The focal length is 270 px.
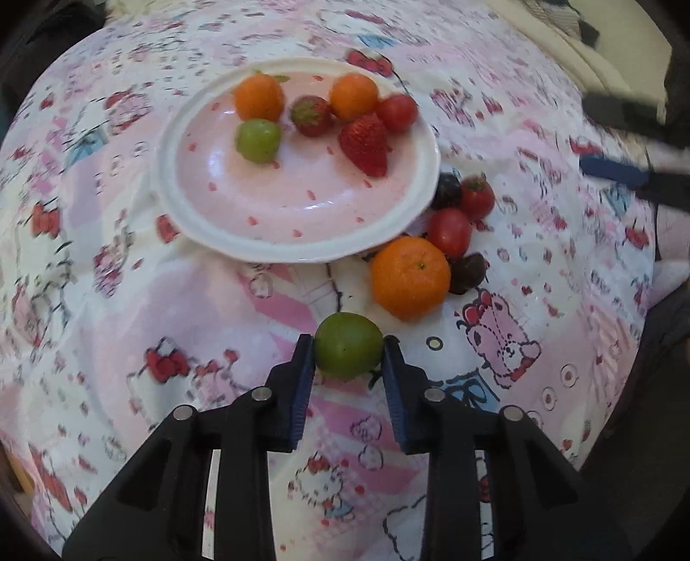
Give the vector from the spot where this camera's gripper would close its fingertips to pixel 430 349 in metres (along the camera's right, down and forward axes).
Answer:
(0.045, 0.004, 0.004)

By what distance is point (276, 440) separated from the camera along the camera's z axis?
6.2cm

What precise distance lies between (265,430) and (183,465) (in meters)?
0.027

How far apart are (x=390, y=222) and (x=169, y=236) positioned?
13.2cm

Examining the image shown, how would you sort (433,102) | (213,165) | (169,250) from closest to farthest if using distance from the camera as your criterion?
(169,250) → (213,165) → (433,102)

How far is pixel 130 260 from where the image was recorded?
12.8 centimetres

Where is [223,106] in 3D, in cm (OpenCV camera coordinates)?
(-10.0, -13.7, 16.6)

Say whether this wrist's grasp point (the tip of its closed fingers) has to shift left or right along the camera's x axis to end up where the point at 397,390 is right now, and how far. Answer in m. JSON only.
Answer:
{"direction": "right", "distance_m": 0.017}

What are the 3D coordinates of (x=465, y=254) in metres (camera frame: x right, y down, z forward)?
(0.079, -0.015, 0.165)

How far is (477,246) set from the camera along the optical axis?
0.553 ft

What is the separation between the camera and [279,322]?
5.40 inches

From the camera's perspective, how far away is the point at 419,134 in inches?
6.81

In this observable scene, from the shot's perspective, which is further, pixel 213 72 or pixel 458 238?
pixel 213 72

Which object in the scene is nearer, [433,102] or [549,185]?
[549,185]

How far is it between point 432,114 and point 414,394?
23.3cm

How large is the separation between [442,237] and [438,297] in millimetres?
42

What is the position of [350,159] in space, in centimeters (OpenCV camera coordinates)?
(0.2, -8.2, 17.2)

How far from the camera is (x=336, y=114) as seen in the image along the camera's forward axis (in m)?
0.170

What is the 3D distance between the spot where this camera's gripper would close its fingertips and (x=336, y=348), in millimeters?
28

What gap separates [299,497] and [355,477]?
31 millimetres

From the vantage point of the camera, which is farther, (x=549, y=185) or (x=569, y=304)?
(x=549, y=185)

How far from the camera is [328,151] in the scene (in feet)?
0.587

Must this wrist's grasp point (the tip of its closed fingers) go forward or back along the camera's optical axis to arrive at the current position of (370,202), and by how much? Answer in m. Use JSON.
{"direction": "forward", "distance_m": 0.036}

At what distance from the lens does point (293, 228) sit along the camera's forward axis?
0.501 ft

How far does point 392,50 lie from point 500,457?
13.03 inches

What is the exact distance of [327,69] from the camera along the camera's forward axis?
18.3 cm

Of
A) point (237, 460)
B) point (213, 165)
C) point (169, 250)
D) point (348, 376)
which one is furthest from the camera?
point (213, 165)
